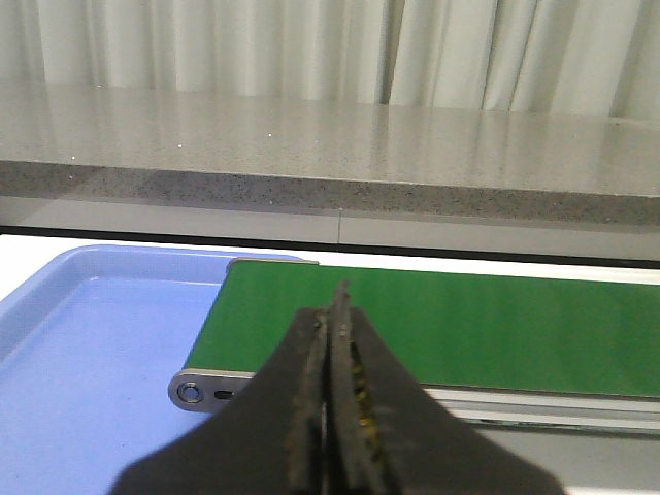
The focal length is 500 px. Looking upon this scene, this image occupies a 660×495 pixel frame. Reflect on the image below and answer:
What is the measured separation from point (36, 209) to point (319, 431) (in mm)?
647

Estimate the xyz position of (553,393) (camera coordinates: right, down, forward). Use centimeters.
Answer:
(13.5, 10.3, 31.1)

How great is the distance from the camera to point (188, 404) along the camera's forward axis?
31.0 centimetres

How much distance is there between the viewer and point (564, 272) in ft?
1.980

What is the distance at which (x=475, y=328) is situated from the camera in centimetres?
37.1

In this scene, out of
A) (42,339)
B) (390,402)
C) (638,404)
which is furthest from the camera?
(42,339)

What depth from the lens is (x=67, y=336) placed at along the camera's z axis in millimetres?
443

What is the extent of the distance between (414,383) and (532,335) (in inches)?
12.48

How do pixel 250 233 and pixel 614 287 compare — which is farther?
pixel 250 233

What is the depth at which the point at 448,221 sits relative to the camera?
0.629 m

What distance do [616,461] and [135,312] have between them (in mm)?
405

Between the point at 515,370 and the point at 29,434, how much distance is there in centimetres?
32.6

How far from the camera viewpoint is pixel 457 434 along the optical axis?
2.62 inches

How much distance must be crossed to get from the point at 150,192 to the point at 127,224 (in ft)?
0.190

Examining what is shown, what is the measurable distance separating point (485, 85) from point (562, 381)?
80.2 centimetres

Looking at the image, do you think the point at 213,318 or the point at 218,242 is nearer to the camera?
the point at 213,318

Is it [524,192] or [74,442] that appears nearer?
[74,442]

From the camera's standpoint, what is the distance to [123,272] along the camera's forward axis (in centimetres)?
53.3

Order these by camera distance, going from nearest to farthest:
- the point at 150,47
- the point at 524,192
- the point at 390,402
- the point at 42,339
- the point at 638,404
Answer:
the point at 390,402 → the point at 638,404 → the point at 42,339 → the point at 524,192 → the point at 150,47

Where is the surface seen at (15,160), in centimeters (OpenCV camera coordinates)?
(-36.3, -7.4, 58.8)

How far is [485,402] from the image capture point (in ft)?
1.001

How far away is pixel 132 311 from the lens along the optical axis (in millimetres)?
481

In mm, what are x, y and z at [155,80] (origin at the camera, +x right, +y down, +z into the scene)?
(-348, -285, 1009)
